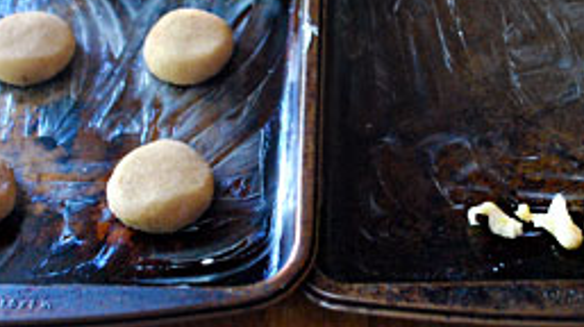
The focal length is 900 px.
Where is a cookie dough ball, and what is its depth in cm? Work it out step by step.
Pixel: (160, 187)
Edges: (110, 200), (212, 175)
Apparent span = sqrt((212 - 110)^2 + (200 - 175)^2) = 105 px
Actual span: about 4.5 cm
Depth = focal length * actual span / apparent span = 900 * 4.5 / 105 = 38.6 cm
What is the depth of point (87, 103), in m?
0.435
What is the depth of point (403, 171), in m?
0.406
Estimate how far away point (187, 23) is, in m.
0.447
